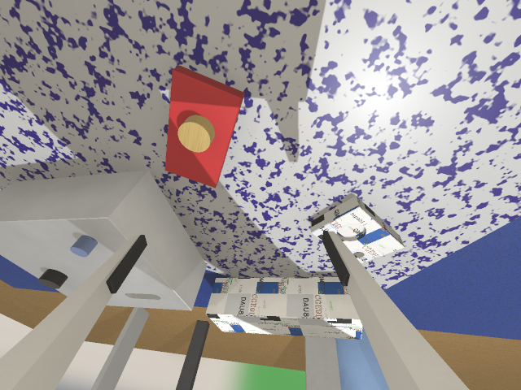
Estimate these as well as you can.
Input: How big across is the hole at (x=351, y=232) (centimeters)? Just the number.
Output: 2.2
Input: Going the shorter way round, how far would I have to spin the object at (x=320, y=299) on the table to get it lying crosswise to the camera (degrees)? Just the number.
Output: 14
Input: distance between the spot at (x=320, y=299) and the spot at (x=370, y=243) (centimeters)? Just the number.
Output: 8.8
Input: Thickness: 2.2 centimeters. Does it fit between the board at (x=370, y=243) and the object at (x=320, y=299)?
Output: yep
